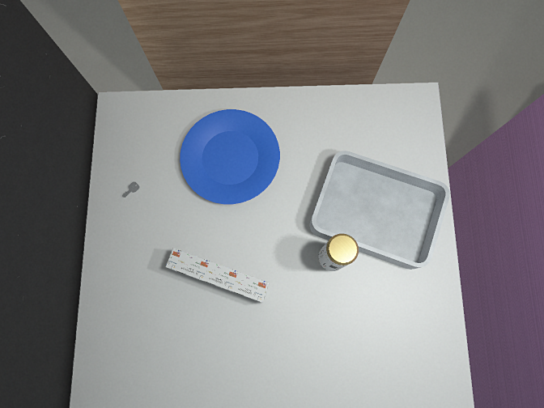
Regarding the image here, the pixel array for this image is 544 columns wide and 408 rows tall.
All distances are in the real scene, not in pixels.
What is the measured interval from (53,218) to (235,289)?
1.173 ft

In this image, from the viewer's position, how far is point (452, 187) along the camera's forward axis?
150.8 cm

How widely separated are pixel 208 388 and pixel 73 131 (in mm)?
566

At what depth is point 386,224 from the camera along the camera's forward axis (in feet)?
2.803

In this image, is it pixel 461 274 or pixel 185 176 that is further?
pixel 461 274

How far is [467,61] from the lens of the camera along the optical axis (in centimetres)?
193.2

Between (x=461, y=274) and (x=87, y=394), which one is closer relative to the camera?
(x=87, y=394)

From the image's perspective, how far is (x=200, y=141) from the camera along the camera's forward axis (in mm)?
888

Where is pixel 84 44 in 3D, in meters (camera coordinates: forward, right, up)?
(1.961, -0.888, 0.758)

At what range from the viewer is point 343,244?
713 millimetres

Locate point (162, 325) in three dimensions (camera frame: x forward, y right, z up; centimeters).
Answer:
(81.1, -21.2, -23.6)

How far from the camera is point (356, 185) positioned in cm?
87.2

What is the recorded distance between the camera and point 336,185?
2.862 feet

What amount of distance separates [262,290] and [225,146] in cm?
31.1

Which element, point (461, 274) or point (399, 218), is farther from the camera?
point (461, 274)

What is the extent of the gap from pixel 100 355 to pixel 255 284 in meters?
0.331

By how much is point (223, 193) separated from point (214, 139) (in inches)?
4.76

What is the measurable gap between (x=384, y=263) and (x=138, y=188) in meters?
0.519

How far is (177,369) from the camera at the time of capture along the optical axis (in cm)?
79.3

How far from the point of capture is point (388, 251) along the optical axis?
0.842 metres

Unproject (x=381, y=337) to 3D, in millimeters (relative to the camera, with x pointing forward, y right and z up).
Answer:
(808, 203, -249)
